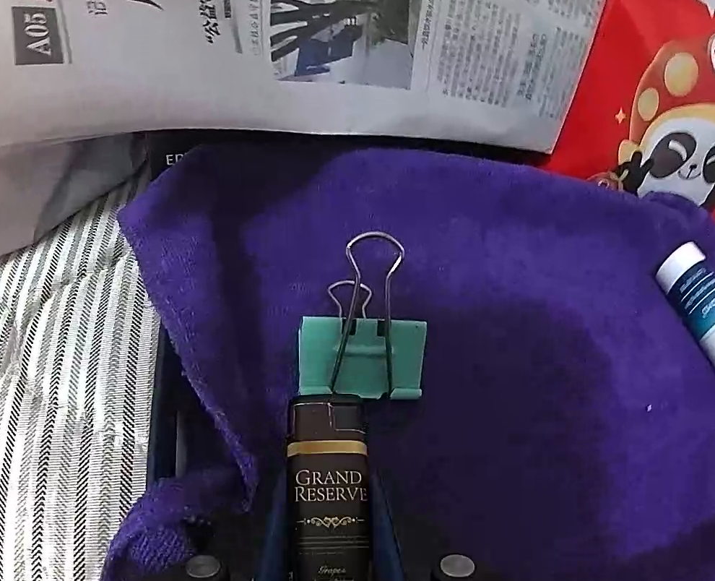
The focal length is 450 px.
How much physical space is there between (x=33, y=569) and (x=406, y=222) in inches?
7.99

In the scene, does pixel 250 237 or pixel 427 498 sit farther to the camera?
pixel 250 237

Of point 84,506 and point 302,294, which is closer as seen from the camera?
point 84,506

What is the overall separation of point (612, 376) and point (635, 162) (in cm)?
14.1

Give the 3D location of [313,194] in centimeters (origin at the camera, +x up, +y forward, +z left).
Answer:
(4.2, 18.8, 1.8)

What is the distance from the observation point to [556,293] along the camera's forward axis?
0.20 meters

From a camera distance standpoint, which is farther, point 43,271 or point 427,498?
point 43,271

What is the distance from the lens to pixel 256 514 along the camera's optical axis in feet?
0.29

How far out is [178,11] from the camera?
113 mm

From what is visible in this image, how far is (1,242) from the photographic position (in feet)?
0.52

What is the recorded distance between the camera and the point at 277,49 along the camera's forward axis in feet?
0.48

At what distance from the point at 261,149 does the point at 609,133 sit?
19.1 cm

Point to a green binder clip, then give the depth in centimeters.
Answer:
(362,355), 14.2 centimeters

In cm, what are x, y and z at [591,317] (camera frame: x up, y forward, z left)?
(-0.9, 19.8, -11.6)

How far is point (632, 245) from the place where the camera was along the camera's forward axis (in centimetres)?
23.8

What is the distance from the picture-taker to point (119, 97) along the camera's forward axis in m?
0.10

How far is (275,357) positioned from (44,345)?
97 mm

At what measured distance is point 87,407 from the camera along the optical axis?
132 millimetres

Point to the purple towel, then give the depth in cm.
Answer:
(516, 373), 16.6 cm

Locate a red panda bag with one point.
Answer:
(696, 56)
